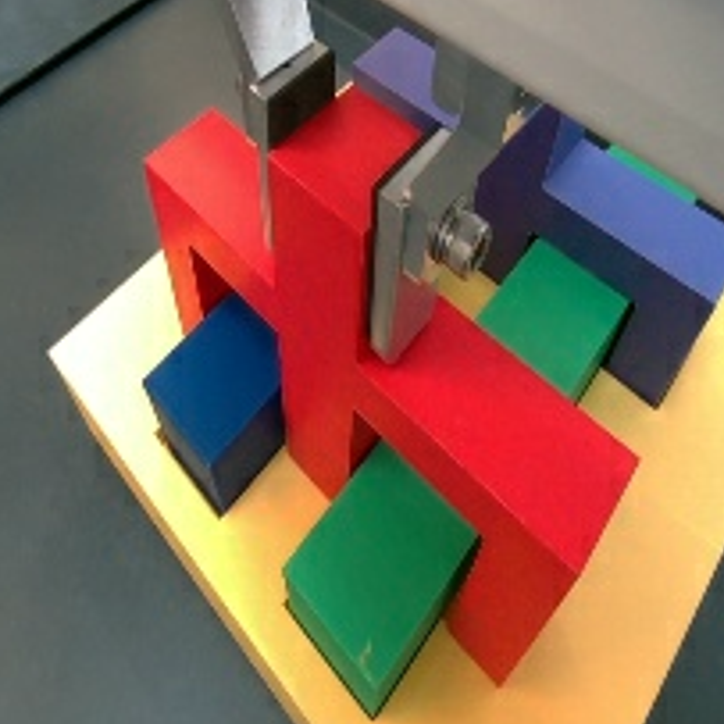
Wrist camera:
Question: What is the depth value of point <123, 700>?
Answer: 21.5 centimetres

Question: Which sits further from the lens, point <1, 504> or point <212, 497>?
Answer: point <1, 504>

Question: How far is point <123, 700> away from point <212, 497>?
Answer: 8.4 centimetres

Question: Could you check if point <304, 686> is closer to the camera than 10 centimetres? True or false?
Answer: false

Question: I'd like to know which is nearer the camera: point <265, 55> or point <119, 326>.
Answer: point <265, 55>

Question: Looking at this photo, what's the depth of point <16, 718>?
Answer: 21.0 centimetres

